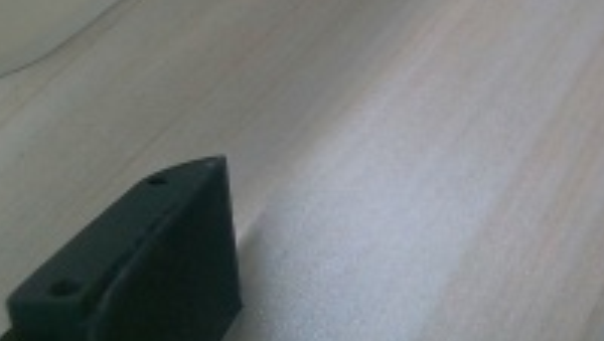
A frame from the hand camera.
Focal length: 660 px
How far is the spot at column 379, row 233 from where the picture was taken? I need it in centimetres. 10.9 cm
Could you estimate how far the spot at column 324, row 119 is from the camera? I need it in centimetres. 12.1 cm
Where along the depth axis is the spot at column 209, row 113, counting from the camera? I need it in centimetres. 12.6 cm
Check whether the spot at column 523, row 242 lies at a greater depth than the spot at column 258, row 37. Return a boolean. false
Give me the depth of the spot at column 255, row 218. I need it in centimetres. 11.4 cm
The spot at column 602, row 197 — depth? I need it in centimetres. 10.6 cm
